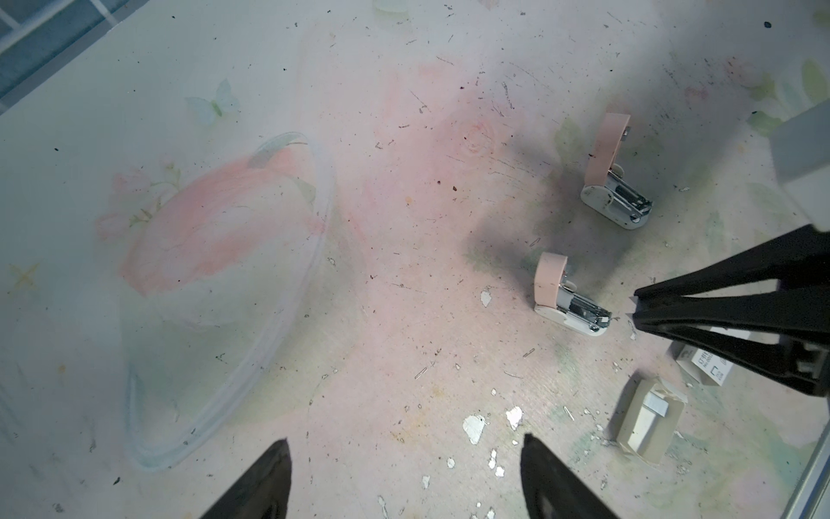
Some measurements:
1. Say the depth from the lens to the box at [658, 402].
24.0 cm.
